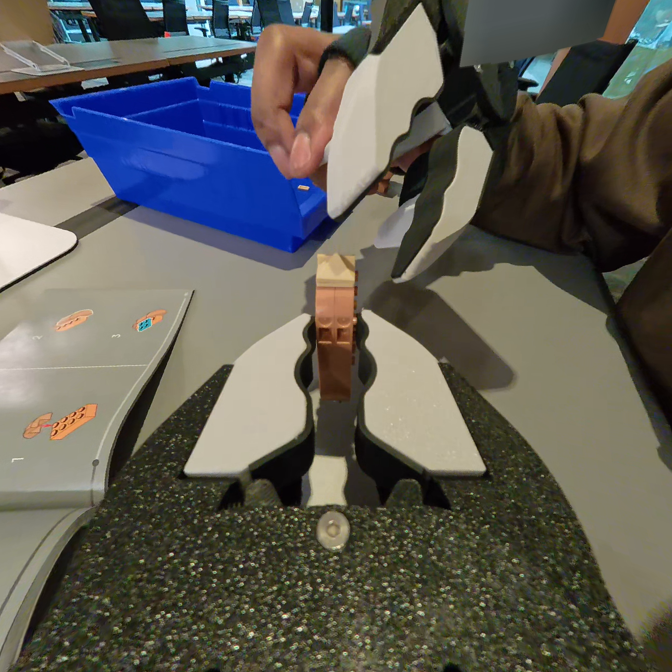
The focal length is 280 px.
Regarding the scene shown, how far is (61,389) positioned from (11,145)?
204.9 centimetres

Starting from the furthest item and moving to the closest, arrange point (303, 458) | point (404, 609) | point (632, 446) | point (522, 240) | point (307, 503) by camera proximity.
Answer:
1. point (522, 240)
2. point (632, 446)
3. point (307, 503)
4. point (303, 458)
5. point (404, 609)

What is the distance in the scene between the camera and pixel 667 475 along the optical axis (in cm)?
18.5

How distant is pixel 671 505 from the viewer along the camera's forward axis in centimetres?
17.3

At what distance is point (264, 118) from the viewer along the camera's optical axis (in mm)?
135

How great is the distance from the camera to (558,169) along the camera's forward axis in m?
0.269

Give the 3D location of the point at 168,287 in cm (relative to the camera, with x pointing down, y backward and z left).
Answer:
(-4.6, -27.4, 16.2)

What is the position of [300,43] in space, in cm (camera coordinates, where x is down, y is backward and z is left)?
(-13.7, -13.3, 1.7)

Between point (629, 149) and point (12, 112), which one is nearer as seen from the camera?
point (629, 149)

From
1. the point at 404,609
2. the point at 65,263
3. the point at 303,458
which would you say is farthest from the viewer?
the point at 65,263

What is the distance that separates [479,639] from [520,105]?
12.97 inches

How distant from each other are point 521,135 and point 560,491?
298mm

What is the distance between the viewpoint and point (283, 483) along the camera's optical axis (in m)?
0.074

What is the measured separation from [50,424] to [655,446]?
0.388 meters

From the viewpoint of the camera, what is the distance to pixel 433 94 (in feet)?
0.384

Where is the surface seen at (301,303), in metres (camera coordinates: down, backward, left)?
(-0.031, -0.271, 0.033)

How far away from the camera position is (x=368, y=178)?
3.90 inches

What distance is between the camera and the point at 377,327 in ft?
0.371

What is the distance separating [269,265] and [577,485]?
307 mm

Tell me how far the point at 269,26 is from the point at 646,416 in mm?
339

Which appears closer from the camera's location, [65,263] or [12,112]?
[65,263]

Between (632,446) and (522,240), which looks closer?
(632,446)

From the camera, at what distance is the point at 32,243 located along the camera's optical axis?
299mm
